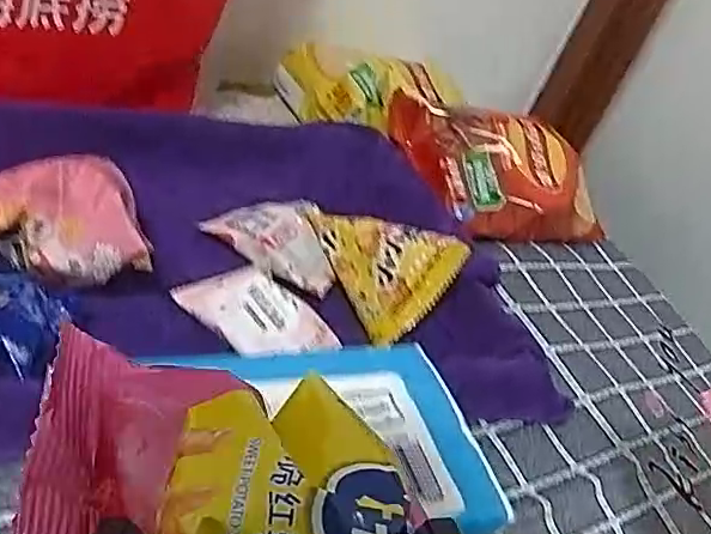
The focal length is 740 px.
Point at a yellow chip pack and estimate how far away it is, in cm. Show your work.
Location: (392, 271)
Opposite edges: (341, 284), (439, 233)
Size in the image = √((439 - 341)² + (284 - 233)²) = 110 px
True size ≈ 5.9 cm
Distance from the camera = focal length · true size / size in the image = 740 · 5.9 / 110 = 39.7 cm
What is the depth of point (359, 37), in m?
0.606
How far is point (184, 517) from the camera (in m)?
0.104
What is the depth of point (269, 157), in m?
0.450
